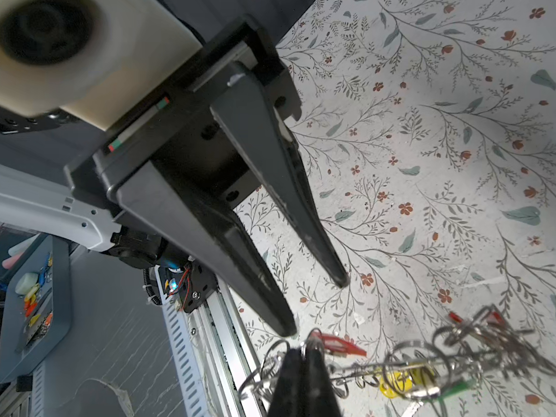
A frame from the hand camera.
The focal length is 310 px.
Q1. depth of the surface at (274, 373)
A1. 15.8 in

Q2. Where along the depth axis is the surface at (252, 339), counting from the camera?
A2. 17.4 in

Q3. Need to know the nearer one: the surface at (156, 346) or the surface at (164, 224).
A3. the surface at (164, 224)

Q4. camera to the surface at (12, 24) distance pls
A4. 2.6 in

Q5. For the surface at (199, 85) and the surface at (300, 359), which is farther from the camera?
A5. the surface at (199, 85)

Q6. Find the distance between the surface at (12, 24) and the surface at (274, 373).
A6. 16.1 in

